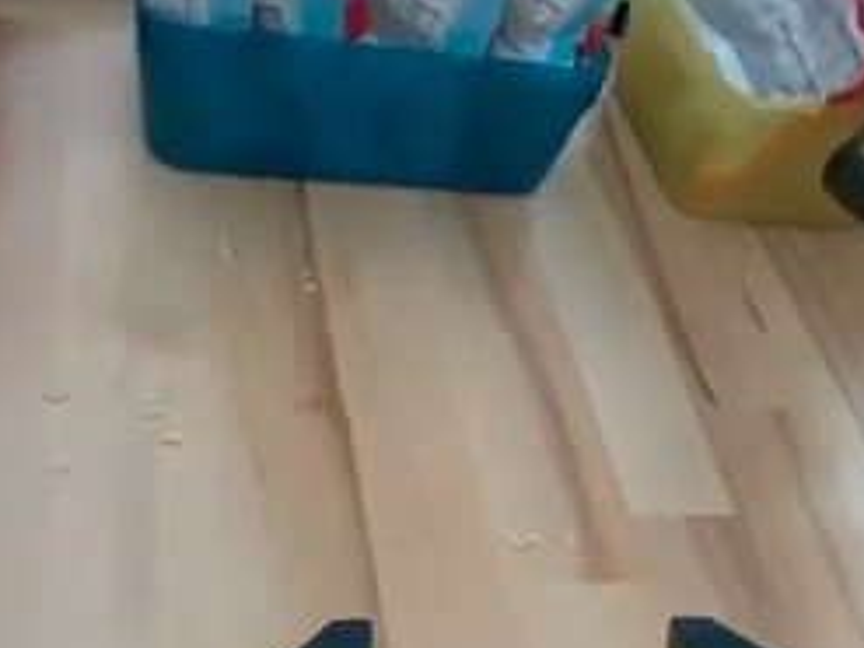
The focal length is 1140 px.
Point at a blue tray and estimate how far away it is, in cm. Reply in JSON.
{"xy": [274, 106], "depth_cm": 42.4}
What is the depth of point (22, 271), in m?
0.393
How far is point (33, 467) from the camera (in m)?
0.344
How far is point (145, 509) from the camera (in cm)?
34.4
